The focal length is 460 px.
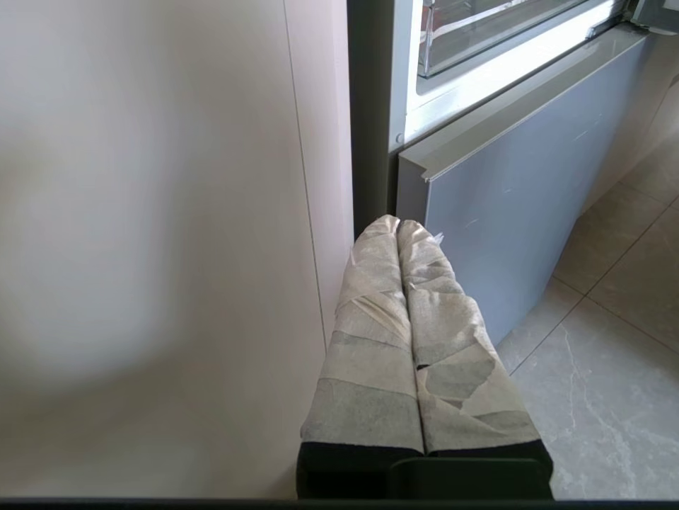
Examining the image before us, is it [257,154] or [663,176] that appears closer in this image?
[257,154]

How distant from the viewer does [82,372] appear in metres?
0.431

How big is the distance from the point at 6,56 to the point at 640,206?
1822 mm

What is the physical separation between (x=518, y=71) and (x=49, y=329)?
622mm

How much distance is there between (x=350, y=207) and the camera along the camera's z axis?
0.574 metres

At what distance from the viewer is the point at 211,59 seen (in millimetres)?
345

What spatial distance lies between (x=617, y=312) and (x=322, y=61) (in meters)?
1.262

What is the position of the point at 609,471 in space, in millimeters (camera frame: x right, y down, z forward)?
(612, 491, 1025)

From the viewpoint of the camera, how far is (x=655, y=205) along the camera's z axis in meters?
1.600

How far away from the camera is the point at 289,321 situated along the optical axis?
24.55 inches

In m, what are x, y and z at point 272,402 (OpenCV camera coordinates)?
(-0.104, 0.228, 0.723)

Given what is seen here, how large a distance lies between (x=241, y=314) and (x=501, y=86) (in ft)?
1.475

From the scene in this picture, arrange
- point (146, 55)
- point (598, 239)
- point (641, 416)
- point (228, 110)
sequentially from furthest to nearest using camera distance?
point (598, 239) → point (641, 416) → point (228, 110) → point (146, 55)

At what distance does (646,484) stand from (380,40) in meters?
1.114

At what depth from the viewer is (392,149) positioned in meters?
0.530

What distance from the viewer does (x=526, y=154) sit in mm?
637

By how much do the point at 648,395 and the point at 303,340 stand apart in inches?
38.86

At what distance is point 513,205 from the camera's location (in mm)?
711

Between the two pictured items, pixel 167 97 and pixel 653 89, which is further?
pixel 653 89

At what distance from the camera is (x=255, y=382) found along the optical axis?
65.4cm

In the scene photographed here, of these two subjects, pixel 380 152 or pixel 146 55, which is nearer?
pixel 146 55

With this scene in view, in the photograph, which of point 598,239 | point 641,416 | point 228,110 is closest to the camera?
point 228,110

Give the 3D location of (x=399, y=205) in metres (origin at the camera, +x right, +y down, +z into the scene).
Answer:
(0.072, -0.061, 0.566)
